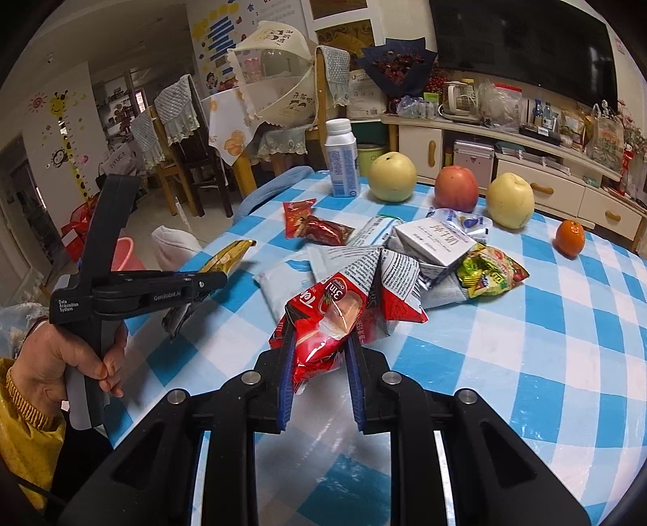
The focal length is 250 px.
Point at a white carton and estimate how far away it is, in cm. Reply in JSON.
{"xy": [436, 242], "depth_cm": 19.0}
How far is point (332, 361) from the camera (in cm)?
11.3
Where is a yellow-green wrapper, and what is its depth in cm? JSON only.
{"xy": [489, 271], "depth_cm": 20.3}
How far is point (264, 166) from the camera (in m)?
1.60
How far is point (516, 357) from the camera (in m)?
0.16
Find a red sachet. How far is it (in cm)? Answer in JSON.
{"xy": [336, 319], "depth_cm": 11.3}
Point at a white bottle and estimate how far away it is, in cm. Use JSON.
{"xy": [342, 162], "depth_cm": 38.1}
